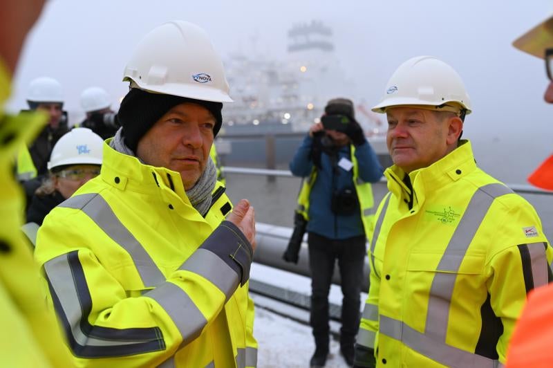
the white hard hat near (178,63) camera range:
4.8 feet
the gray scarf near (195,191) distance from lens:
5.0 feet
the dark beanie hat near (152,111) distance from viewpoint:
4.8 feet
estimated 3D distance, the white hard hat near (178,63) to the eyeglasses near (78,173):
2.9 feet
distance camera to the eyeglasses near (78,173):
7.1 feet
